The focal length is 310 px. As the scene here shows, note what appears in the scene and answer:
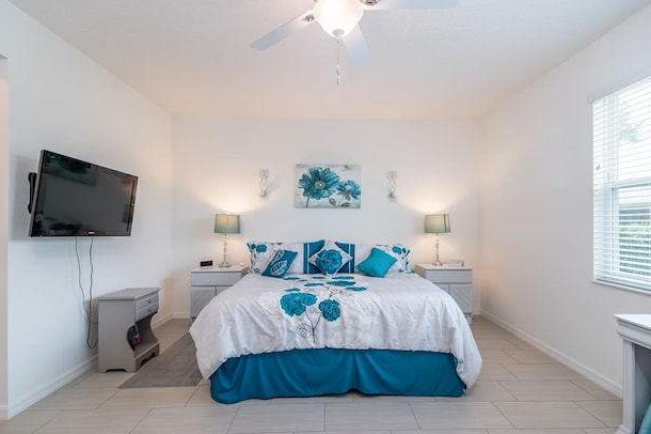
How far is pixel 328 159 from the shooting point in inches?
172

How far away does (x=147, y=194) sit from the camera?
3.74m

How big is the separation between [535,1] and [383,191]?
2616 mm

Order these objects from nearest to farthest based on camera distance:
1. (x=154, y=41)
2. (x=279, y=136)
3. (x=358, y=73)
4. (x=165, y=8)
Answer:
(x=165, y=8) → (x=154, y=41) → (x=358, y=73) → (x=279, y=136)

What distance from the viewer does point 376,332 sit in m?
2.32

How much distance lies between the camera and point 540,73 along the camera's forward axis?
306 cm

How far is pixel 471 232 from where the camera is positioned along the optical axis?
4392 mm

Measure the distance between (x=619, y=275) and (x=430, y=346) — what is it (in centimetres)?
156

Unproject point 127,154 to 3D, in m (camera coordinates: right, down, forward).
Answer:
(-2.11, -0.67, 3.36)

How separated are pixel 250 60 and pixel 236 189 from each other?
1899mm

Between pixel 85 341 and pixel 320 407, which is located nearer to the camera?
pixel 320 407

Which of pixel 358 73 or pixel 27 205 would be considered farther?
pixel 358 73

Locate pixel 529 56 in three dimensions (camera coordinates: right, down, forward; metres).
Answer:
(1.80, -1.42, 2.74)

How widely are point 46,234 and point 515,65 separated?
408cm

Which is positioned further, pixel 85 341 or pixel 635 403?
pixel 85 341

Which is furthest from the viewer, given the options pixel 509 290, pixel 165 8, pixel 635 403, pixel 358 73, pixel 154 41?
pixel 509 290

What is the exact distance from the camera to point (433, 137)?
14.5 ft

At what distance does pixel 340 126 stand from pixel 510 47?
223cm

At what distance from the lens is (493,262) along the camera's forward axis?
13.4 ft

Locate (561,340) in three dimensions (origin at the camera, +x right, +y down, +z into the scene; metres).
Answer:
(2.17, 1.13, 2.84)

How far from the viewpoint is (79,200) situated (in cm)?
243

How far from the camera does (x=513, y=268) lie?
3621mm

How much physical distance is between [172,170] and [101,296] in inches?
82.0
